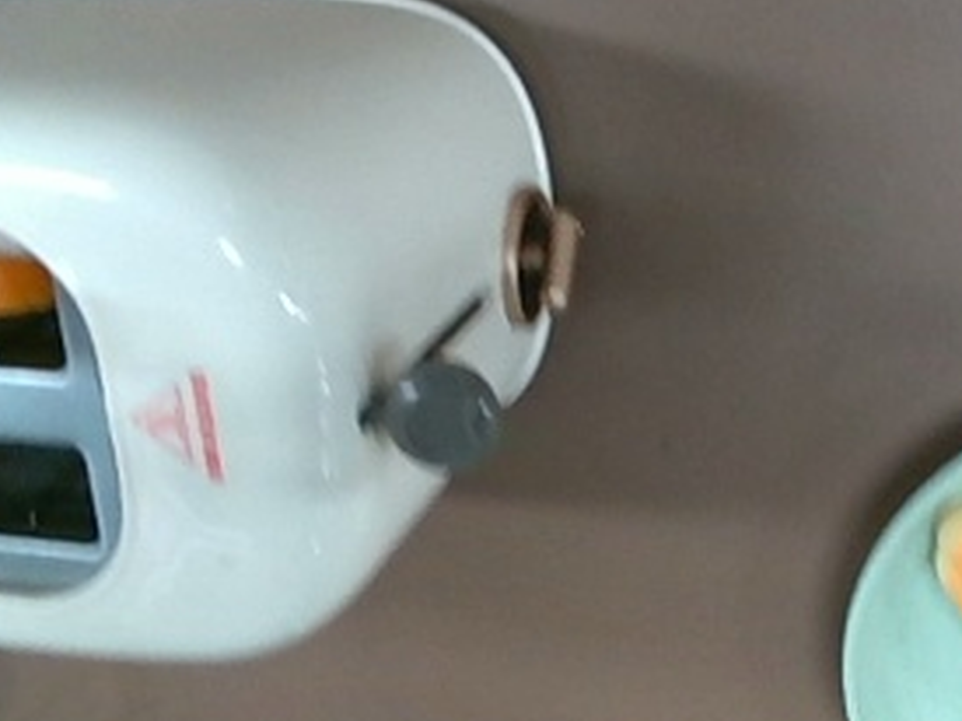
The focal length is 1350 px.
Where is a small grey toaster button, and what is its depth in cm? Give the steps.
Pixel: (442, 411)
Edge pixels: (397, 382), (492, 448)
Span in pixels = √((492 − 397)² + (448 − 382)²) = 116 px
True span ≈ 2.3 cm
Distance from the camera = focal length × true span / span in pixels = 1350 × 2.3 / 116 = 26.8 cm
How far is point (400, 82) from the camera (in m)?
0.332
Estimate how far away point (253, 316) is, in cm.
26.2
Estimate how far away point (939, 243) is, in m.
0.390
